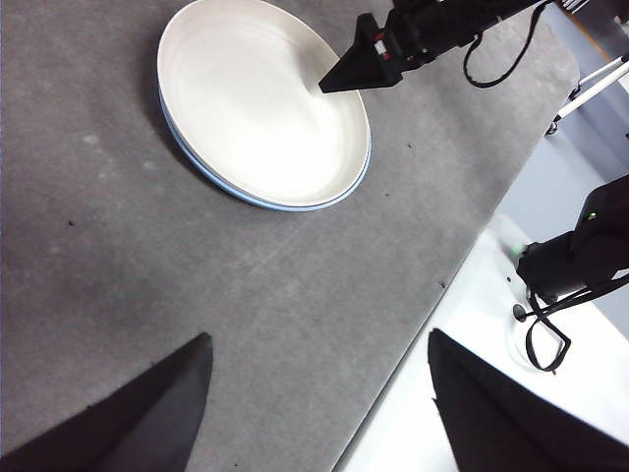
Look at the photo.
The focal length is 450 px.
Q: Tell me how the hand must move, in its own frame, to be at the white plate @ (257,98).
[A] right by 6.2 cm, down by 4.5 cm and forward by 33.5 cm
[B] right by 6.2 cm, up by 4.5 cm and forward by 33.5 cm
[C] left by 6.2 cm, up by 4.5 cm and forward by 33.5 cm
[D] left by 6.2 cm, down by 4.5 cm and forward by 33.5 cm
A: [C] left by 6.2 cm, up by 4.5 cm and forward by 33.5 cm
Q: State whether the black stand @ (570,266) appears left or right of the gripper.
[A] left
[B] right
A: [B] right
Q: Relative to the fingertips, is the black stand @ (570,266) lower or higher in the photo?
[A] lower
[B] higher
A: [B] higher
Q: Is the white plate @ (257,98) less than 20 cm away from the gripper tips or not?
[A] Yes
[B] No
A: [B] No
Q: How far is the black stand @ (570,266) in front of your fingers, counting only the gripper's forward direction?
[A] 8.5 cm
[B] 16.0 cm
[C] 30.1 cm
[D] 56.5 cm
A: [C] 30.1 cm
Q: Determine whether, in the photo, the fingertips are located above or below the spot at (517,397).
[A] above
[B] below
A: [A] above
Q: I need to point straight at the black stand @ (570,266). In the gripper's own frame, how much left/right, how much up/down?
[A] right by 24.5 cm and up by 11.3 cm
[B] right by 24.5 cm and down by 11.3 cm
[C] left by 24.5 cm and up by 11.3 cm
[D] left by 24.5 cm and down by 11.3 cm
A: [B] right by 24.5 cm and down by 11.3 cm
